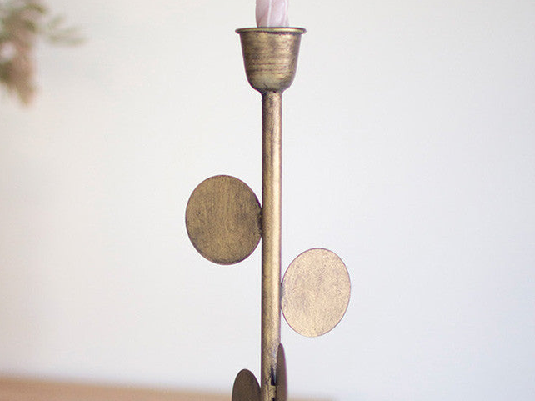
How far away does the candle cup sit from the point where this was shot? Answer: Around 93.2 centimetres.
